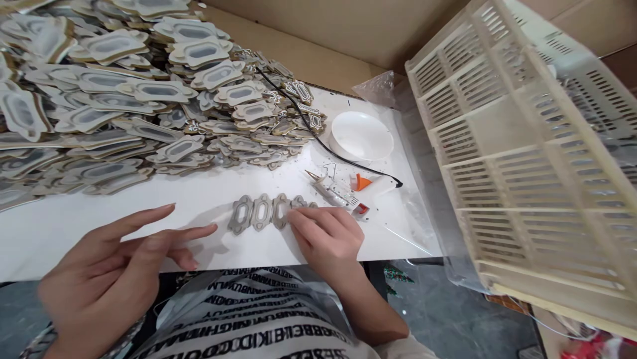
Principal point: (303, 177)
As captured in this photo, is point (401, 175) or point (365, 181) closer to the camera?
point (365, 181)

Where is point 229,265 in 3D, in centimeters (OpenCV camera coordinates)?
(-8.6, 13.5, 18.1)

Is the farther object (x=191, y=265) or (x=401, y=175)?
(x=401, y=175)

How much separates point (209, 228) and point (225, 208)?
63mm

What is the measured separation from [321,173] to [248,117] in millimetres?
146

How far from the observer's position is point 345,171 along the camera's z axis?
274 millimetres

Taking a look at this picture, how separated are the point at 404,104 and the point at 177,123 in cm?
44.3

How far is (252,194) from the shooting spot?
21.2 cm

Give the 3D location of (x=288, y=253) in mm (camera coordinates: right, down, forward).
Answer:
(-20, 130, 203)

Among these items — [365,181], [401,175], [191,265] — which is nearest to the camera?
[191,265]

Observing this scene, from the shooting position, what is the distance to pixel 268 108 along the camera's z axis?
19.3cm

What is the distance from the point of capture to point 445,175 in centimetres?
26.2

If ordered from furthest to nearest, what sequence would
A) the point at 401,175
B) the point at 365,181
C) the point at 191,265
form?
the point at 401,175 → the point at 365,181 → the point at 191,265

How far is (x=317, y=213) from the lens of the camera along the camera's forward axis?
0.17 metres

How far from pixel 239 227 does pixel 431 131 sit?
377 millimetres

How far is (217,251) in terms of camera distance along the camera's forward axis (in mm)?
182

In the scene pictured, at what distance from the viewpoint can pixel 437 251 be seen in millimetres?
273

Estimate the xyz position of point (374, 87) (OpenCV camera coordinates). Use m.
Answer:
(0.158, -0.268, 0.350)

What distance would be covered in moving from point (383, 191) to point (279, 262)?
203mm

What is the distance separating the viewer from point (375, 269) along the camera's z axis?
36.7cm

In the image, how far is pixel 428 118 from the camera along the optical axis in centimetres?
29.4

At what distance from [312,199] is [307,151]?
10.7 cm

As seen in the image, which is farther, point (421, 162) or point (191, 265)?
point (421, 162)
